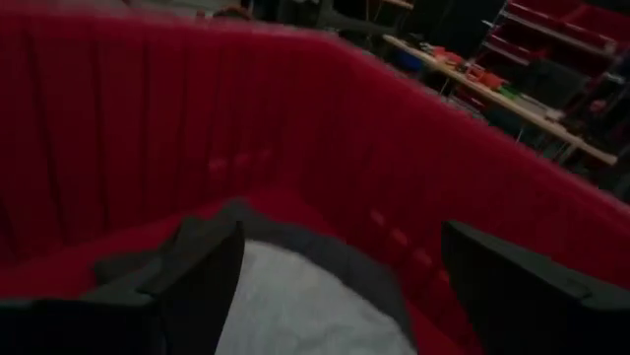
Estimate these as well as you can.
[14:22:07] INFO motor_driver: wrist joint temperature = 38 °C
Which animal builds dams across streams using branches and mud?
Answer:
The beaver.
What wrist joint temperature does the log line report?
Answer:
The log reports a wrist joint temperature of 38 °C.
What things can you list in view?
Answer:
There is a red bin, a light cloth-like item, a dark grey cloth-like item, two dark gripper fingers, a cluttered table and red shelving.
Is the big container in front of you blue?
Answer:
No, the container is red.
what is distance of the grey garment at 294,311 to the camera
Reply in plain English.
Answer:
It's about 19.8cm away.
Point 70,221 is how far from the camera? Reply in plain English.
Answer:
26.8cm.
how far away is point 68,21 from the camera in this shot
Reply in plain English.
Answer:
Maybe 19.4cm.
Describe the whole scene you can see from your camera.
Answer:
You are looking down into a large red bin with ribbed walls, with a white or light grey cloth-like item and a darker grey one lying inside. Your two dark gripper fingers reach in from the bottom of the view. Beyond the bin, in dim light, there is a long table with assorted items on it and some red shelving behind.
